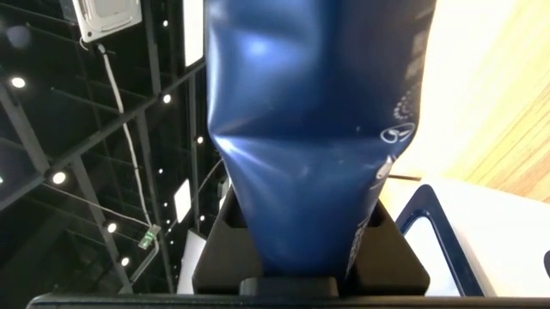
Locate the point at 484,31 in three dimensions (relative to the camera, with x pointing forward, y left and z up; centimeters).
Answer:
(29.7, -22.3, 13.2)

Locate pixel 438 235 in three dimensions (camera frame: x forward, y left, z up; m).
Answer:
(0.138, -0.081, -0.040)

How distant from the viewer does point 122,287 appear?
433.8 centimetres

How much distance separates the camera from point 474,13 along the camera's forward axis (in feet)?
0.949

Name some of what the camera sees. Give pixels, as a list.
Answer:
- tube (318, 129)
- scanner (455, 249)

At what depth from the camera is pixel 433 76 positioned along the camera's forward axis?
0.343 m

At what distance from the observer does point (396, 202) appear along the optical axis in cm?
39.6

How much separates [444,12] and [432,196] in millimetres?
252

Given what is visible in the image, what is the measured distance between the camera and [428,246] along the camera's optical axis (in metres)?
0.146

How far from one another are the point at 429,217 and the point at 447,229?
0.011 meters

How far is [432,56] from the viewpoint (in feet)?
1.075

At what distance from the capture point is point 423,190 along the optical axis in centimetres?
15.3

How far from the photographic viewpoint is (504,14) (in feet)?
0.926
